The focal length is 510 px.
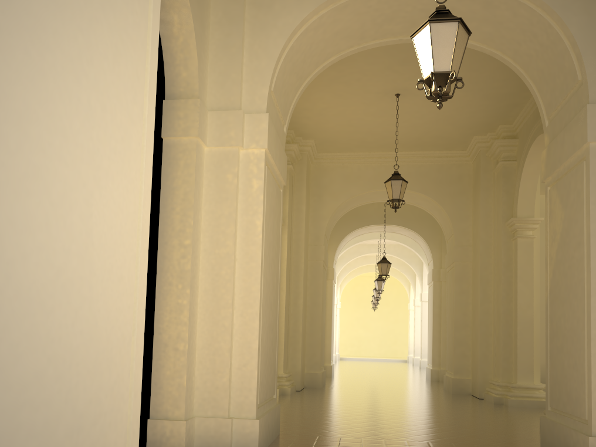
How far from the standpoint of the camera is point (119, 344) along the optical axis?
99.0 inches

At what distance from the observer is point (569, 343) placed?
19.4 feet

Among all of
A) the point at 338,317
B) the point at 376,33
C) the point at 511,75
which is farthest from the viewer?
the point at 338,317

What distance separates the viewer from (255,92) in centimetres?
646

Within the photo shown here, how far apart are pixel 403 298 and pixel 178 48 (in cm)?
3606

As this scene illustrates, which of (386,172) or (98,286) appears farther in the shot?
(386,172)

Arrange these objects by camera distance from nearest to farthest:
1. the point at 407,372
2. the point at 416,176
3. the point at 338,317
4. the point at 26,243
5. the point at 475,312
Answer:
the point at 26,243 < the point at 475,312 < the point at 416,176 < the point at 407,372 < the point at 338,317

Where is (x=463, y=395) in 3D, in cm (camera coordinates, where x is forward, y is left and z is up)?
(1289, -433, -446)

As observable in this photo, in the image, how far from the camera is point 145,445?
522 cm

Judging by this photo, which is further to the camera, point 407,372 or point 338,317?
point 338,317

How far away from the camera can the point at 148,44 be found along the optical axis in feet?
10.1

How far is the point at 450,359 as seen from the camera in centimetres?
1392

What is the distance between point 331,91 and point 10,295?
405 inches

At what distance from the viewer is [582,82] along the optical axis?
6.15 metres

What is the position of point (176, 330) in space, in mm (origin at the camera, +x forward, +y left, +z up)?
(5528, 1331, -1167)

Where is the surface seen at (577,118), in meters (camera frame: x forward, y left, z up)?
(6.11, -3.18, 1.17)

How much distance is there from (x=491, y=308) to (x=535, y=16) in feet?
25.9

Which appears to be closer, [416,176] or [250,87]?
[250,87]

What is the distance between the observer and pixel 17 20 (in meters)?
1.92

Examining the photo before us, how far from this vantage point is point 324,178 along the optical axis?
1503 cm

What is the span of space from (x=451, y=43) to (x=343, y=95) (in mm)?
7311

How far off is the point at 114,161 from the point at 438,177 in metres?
13.0

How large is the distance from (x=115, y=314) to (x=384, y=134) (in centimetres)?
1182
